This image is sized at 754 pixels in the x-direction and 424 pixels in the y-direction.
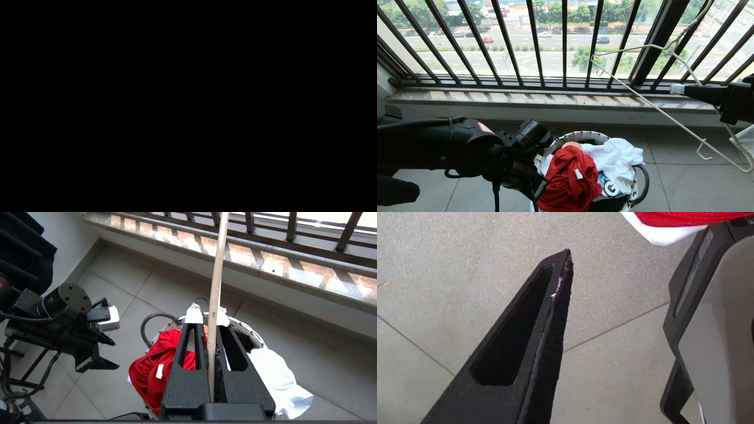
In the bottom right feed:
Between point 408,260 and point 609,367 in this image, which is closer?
point 408,260

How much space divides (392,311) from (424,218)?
192mm

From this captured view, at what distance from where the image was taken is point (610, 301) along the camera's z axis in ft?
2.38

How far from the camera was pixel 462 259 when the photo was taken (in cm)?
67.5

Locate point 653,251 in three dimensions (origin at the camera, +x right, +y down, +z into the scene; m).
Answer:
(0.141, -0.107, 0.661)

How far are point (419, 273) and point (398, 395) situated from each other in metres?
0.30

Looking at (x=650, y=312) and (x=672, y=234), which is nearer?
(x=672, y=234)

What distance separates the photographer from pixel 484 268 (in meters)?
0.68

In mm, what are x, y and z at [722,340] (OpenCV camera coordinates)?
(172, 25, 444)

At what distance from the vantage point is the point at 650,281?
70.4cm

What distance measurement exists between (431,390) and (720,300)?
2.115 ft

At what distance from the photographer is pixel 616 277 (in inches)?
27.25

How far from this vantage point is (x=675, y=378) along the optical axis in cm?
52.5

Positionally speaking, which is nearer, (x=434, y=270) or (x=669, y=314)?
(x=669, y=314)

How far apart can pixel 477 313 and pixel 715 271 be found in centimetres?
46.4

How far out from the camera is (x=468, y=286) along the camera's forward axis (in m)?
0.71

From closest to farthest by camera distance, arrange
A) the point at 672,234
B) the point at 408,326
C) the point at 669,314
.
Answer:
the point at 672,234 → the point at 669,314 → the point at 408,326

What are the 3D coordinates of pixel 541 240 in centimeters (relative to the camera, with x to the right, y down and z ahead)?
(-3.6, -12.0, 64.9)

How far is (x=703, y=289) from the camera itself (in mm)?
406

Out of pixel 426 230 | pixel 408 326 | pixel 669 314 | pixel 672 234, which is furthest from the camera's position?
pixel 408 326

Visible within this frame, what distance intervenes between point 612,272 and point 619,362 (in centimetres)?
22.0

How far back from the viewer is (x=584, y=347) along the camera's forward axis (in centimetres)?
79.5

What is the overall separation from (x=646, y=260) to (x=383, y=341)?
0.48m
